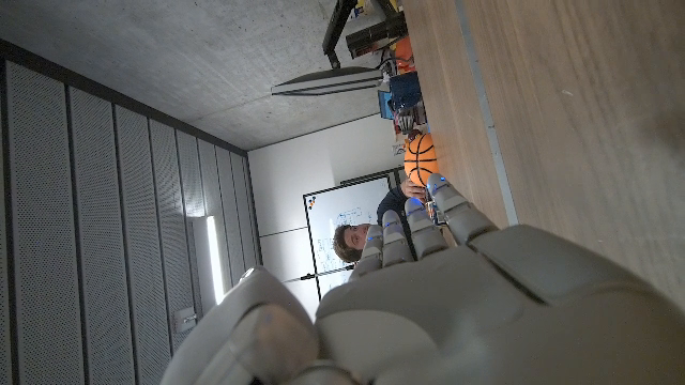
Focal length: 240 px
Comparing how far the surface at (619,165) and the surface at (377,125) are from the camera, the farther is the surface at (377,125).
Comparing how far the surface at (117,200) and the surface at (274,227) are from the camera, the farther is the surface at (274,227).
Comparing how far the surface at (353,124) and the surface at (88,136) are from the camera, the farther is the surface at (353,124).
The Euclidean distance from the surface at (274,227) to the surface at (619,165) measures 2.55 metres.
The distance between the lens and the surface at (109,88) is 1.39 metres.
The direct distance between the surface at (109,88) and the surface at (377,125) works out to 1.98 metres.
